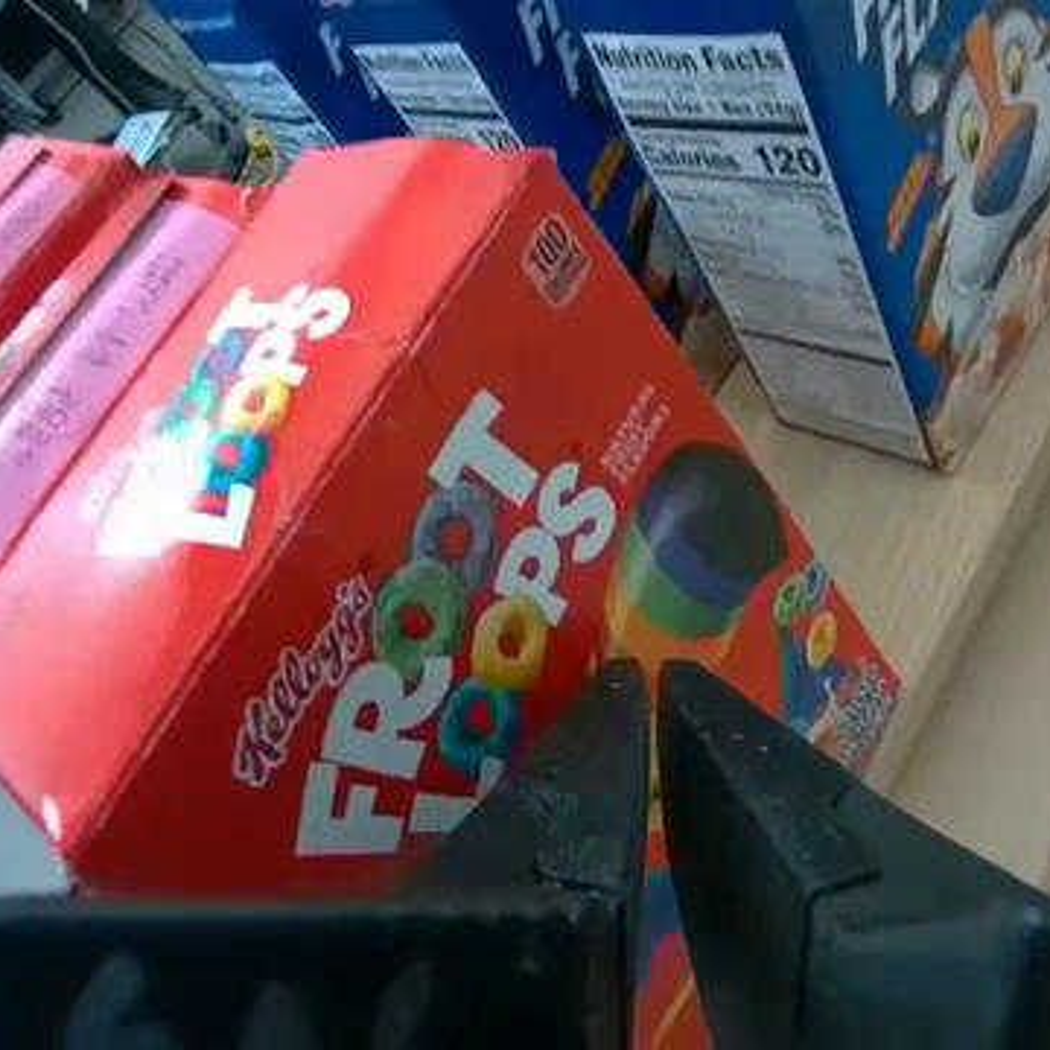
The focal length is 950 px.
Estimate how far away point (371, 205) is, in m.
0.09
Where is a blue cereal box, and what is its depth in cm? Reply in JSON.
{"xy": [864, 132], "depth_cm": 12.9}
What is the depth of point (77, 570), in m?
0.09
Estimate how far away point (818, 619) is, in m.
0.14
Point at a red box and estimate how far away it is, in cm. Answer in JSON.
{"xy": [412, 497], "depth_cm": 8.2}
